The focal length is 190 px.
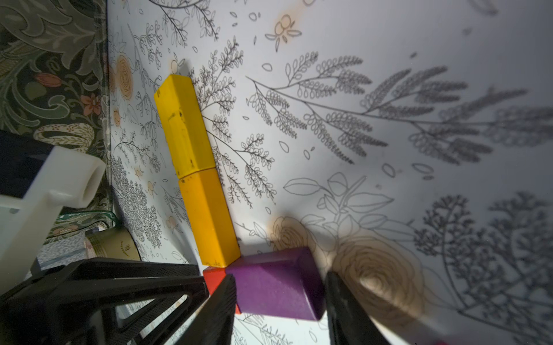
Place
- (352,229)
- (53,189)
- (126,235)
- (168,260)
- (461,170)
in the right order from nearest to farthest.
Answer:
(461,170) → (352,229) → (53,189) → (168,260) → (126,235)

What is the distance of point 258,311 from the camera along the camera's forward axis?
11.2 cm

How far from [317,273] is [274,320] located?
58 millimetres

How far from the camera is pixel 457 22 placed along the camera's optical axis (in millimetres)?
56

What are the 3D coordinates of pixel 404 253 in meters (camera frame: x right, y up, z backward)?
(0.049, -0.029, -0.076)

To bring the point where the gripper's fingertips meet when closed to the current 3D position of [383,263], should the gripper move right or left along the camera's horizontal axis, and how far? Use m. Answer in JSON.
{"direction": "right", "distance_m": 0.043}

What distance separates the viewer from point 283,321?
0.409 ft

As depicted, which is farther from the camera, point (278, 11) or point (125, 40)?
point (125, 40)

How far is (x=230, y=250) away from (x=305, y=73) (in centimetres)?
10.9

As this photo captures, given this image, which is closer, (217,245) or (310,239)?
(310,239)

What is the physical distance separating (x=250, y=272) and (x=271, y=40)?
113mm

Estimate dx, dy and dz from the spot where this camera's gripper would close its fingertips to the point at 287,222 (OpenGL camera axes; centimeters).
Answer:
(0.4, 2.6, -1.2)

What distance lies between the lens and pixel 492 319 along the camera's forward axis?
64 millimetres

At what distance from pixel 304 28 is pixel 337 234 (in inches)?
3.39

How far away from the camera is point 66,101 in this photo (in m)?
0.208

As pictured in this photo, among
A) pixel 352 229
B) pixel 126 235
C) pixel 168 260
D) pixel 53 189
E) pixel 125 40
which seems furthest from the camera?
pixel 126 235

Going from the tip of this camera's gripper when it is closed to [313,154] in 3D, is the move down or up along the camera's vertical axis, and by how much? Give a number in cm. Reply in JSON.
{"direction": "up", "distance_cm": 5.9}

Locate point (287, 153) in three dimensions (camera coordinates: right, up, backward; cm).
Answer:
(0.5, 1.0, -9.9)

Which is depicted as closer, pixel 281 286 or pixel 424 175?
pixel 424 175

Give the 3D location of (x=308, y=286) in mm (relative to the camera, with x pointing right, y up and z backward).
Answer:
(14, -49, -91)

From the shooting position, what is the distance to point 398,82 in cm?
6.7

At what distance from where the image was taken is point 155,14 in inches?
5.69

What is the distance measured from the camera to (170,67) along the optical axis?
0.146m

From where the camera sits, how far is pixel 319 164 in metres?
0.090

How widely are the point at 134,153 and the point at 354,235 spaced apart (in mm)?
240

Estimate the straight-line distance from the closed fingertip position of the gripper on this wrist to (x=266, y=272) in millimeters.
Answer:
10

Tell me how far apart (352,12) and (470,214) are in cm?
7.6
